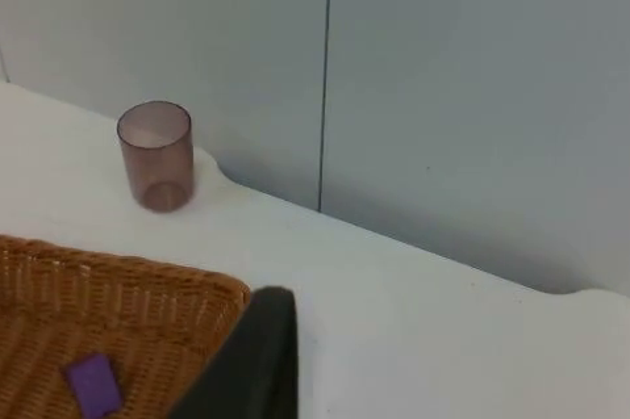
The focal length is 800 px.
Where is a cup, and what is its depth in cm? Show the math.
Location: (157, 155)
Opposite edges: (152, 101), (160, 211)
Size in the image = √((160 − 152)² + (211 − 101)²) = 110 px
Actual size ≈ 11.1 cm
Depth = focal length × actual size / size in the image = 800 × 11.1 / 110 = 80.7 cm
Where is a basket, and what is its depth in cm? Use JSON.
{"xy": [46, 308], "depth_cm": 69.5}
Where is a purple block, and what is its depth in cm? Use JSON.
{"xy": [91, 384], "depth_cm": 62.3}
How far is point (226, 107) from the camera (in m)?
0.84
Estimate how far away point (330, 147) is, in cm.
81.1
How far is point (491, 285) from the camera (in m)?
0.77
